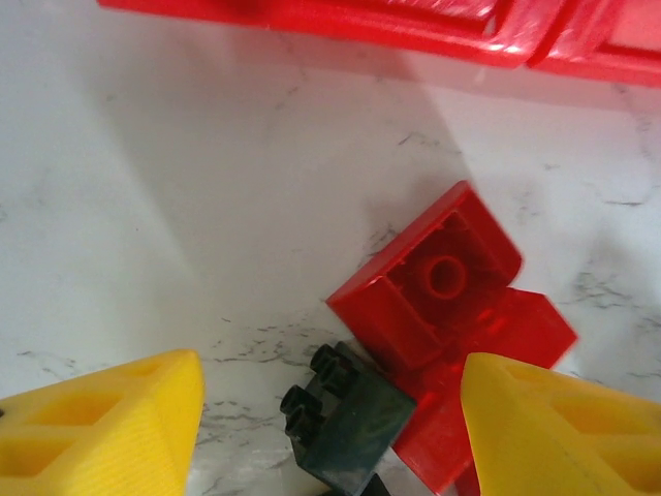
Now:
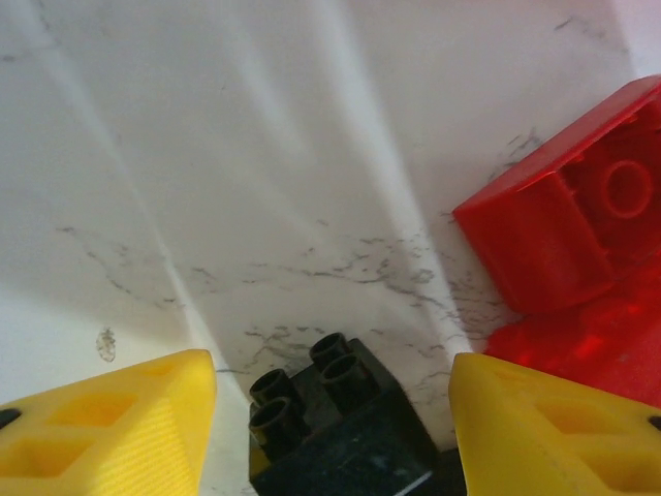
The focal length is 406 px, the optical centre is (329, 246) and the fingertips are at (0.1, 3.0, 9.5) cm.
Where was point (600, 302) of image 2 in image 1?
[433, 365]
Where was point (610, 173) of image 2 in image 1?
[432, 267]
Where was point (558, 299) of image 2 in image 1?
[404, 365]
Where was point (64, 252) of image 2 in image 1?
[25, 370]
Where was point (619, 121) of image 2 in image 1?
[431, 230]
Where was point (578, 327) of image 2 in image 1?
[420, 385]
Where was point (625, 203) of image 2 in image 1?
[446, 287]
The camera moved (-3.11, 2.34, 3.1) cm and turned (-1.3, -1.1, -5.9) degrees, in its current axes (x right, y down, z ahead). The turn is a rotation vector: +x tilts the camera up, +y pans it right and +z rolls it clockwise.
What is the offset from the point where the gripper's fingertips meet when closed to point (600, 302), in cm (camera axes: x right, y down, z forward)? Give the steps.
Same point in image 1: (433, 365)
Lens distortion: small
Corrected for the turn = (433, 365) rotated by (1.3, 1.1, 5.9) degrees = (428, 366)
Disparity in x = 428 − 600 = -172 px
Pixels from centre = 428 − 329 = 99 px
Depth = (focal length × move right − pixels from centre × move ahead) / disparity = (406 × (-3.11) − 99 × 3.1) / (-172) = (-1262.66 − 306.9) / (-172) = -1569.56 / (-172) = 9.1 cm
Right of the camera = (x − centre x) × depth / focal length = (600 − 329) × 9.1 / 406 = 6.1 cm
Down from the camera = (y − centre y) × depth / focal length = (302 − 246) × 9.1 / 406 = 1.3 cm
Offset = (right, down, depth) − fingertips = (6.1, 1.3, 9.1) − (0.1, 3.0, 9.5) = (6.0, -1.7, -0.4) cm
Between the fingers? no
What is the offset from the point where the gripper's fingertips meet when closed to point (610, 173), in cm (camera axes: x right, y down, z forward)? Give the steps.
Same point in image 1: (432, 267)
Lens distortion: small
Corrected for the turn = (432, 267) rotated by (1.3, 1.1, 5.9) degrees = (438, 269)
Disparity in x = 438 − 610 = -172 px
Pixels from centre = 438 − 329 = 109 px
Depth = (focal length × move right − pixels from centre × move ahead) / disparity = (406 × (-3.11) − 109 × 3.1) / (-172) = (-1262.66 − 337.9) / (-172) = -1600.56 / (-172) = 9.3 cm
Right of the camera = (x − centre x) × depth / focal length = (610 − 329) × 9.3 / 406 = 6.4 cm
Down from the camera = (y − centre y) × depth / focal length = (173 − 246) × 9.3 / 406 = -1.7 cm
Offset = (right, down, depth) − fingertips = (6.4, -1.7, 9.3) − (0.1, 3.0, 9.5) = (6.3, -4.7, -0.2) cm
Between the fingers? no
